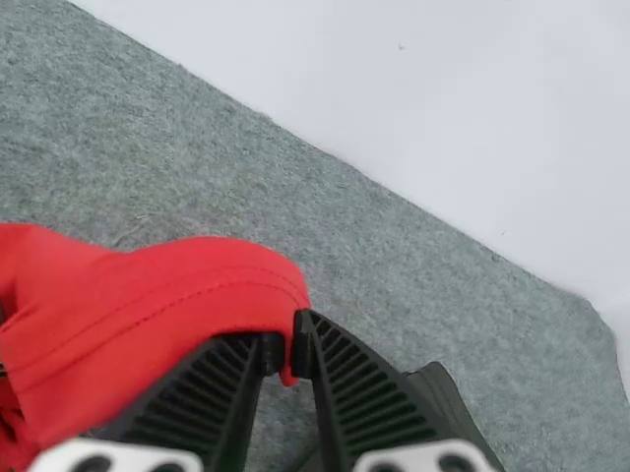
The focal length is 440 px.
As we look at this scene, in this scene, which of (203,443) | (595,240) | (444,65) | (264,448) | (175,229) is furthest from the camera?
(595,240)

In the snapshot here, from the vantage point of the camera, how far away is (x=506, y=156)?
17.60 inches

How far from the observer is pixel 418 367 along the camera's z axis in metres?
0.341

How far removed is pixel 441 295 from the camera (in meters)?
0.399

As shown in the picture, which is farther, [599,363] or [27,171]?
[599,363]

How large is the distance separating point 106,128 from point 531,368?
40.4cm

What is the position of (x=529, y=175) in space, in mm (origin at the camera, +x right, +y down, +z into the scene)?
(210, -63, 456)

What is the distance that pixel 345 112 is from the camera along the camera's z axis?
43.9cm

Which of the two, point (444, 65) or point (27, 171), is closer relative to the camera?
point (27, 171)

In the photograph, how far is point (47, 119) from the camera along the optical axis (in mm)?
305

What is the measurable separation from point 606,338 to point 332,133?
371 mm

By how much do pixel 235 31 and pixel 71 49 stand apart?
0.135 meters

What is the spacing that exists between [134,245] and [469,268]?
1.016 ft

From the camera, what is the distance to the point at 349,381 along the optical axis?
0.325ft

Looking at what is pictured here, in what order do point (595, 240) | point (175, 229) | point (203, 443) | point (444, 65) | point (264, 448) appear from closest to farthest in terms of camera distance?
point (203, 443), point (264, 448), point (175, 229), point (444, 65), point (595, 240)

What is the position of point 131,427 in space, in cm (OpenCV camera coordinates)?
(-3.4, 3.3, 7.8)

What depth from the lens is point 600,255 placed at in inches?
19.62

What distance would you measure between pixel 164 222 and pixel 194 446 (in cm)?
24.5

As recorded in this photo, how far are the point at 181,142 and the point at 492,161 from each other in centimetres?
30.2

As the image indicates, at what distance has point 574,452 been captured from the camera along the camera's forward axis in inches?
14.35

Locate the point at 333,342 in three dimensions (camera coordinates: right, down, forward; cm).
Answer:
(0.2, 2.7, 11.4)

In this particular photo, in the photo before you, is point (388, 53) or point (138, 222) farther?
point (388, 53)

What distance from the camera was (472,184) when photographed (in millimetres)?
476
